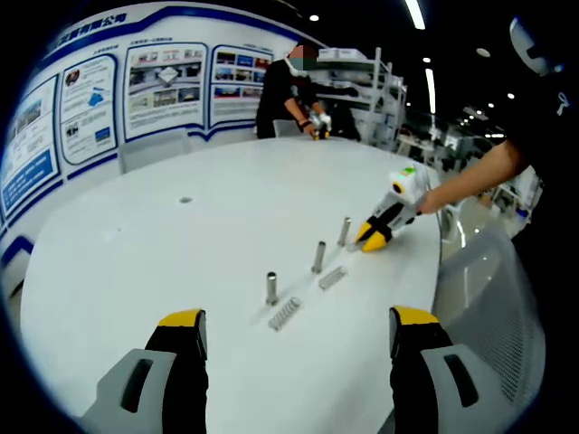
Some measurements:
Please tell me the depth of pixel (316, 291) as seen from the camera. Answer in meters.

0.27 meters

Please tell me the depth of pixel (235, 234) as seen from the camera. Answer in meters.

0.37 meters

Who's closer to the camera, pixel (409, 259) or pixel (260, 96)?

Pixel (409, 259)

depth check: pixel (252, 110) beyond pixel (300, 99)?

Yes

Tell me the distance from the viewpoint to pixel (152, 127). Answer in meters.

1.41 meters

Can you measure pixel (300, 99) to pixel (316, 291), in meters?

1.57 meters

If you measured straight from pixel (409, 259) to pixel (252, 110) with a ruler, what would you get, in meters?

2.66 meters

